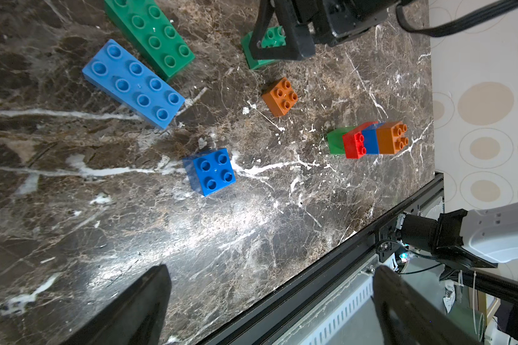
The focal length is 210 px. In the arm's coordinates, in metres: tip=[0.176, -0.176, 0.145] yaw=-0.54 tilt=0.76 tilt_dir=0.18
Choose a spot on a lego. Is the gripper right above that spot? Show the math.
Lego: at (211, 171)
Spot straight below the gripper: (187, 213)
Gap right in the picture ≈ 0.010 m
Gap up in the picture ≈ 0.041 m
Picture right, in the arm's axes = (cos(yaw), sin(yaw)) = (cos(-0.54), sin(-0.54)) = (0.858, -0.514)
Picture up, in the arm's axes = (-sin(yaw), cos(yaw)) = (0.514, 0.858)
Move = gap right × picture right + gap up × picture up = 0.010 × (0.858, -0.514) + 0.041 × (0.514, 0.858) = (0.030, 0.030) m
Target = tip + move = (0.176, -0.176) + (0.030, 0.030) = (0.206, -0.146) m
Length of the move = √(0.030² + 0.030²) = 0.042 m
Lined up (within 0.02 m)? 0.042 ≥ 0.02, so no
